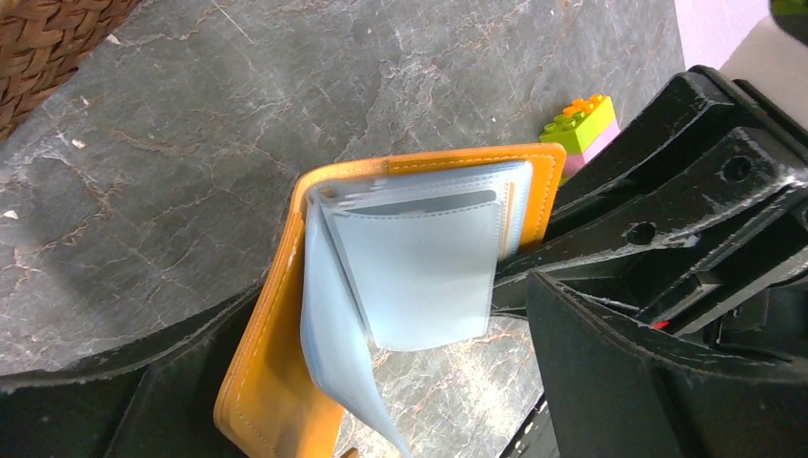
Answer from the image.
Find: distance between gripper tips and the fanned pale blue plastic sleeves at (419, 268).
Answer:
0.8 centimeters
